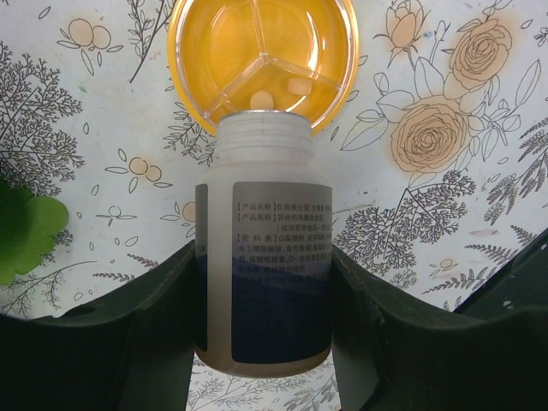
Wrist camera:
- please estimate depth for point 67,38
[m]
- 0.136 m
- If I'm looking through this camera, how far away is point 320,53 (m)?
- 0.139 m
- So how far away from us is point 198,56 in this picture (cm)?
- 13.4 cm
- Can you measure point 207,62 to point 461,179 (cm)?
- 14.5 cm
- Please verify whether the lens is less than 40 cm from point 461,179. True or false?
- true
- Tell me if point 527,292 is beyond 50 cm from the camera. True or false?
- false
